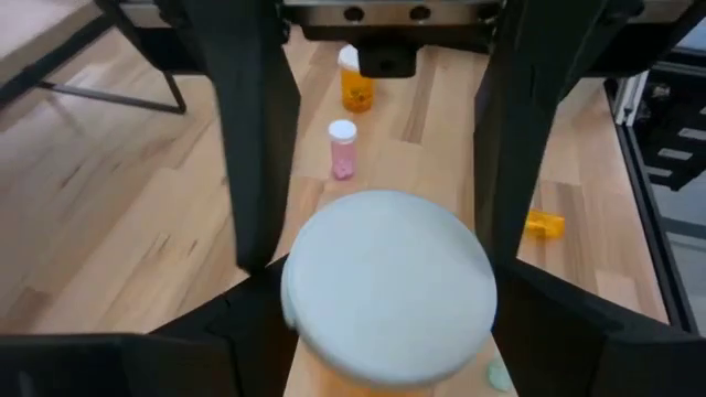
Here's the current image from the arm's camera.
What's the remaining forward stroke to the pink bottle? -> ~9.4 inches
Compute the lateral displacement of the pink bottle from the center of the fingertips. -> left 1.0 inches
